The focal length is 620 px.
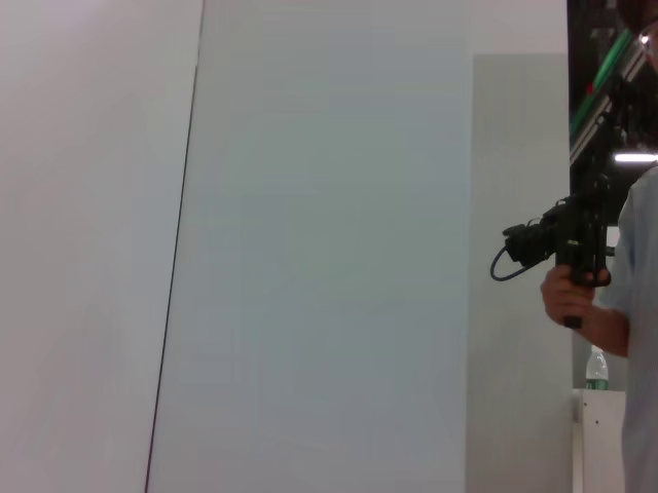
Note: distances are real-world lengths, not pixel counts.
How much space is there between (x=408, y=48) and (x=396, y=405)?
0.46 meters

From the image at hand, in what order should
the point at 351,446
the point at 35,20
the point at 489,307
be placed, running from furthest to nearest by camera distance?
the point at 489,307, the point at 351,446, the point at 35,20

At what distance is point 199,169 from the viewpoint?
78.9cm

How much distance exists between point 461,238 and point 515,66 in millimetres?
1111

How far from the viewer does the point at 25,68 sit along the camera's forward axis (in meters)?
0.49

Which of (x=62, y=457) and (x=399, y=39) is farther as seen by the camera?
(x=399, y=39)

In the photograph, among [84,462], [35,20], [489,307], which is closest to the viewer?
[35,20]

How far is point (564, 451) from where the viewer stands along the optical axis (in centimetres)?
159.2

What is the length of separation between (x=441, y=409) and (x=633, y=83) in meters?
0.76

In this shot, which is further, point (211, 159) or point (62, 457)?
point (211, 159)

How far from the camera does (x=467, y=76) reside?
82.0 centimetres

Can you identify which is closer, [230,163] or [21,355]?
[21,355]

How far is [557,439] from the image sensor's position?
159.6cm

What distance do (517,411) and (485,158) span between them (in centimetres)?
66.5

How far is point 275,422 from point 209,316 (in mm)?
151

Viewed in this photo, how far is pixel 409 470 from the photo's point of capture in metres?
0.75

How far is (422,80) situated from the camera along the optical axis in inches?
32.16

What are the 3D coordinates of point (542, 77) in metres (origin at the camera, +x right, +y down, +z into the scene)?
(0.602, -0.472, 1.728)

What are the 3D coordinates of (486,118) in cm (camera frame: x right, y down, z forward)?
(44.6, -35.6, 170.7)

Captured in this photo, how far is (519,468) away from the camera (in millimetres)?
1572

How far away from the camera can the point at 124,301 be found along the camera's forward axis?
67.1 cm

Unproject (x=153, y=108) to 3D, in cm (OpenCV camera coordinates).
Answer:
(-18.8, -15.8, 70.2)

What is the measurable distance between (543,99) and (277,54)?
1136 millimetres
